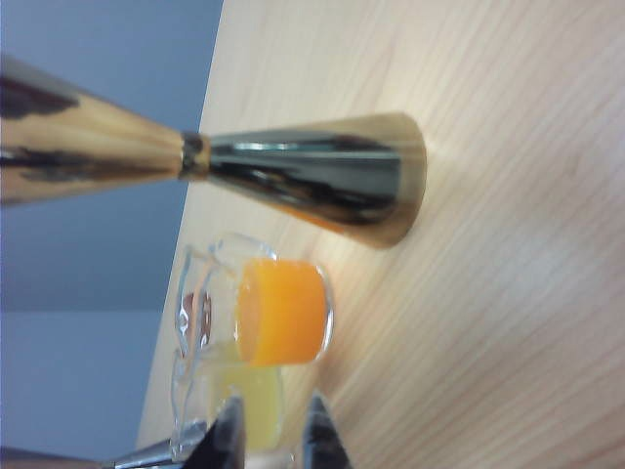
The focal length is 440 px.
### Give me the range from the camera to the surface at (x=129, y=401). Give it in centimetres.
240.1

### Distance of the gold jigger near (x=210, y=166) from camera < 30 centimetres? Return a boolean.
true

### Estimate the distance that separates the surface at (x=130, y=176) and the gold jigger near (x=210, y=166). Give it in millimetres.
23

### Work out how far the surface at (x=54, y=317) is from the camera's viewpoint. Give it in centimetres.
257.8

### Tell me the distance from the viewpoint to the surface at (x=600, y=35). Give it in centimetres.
9.6

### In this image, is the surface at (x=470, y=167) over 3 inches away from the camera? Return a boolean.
true

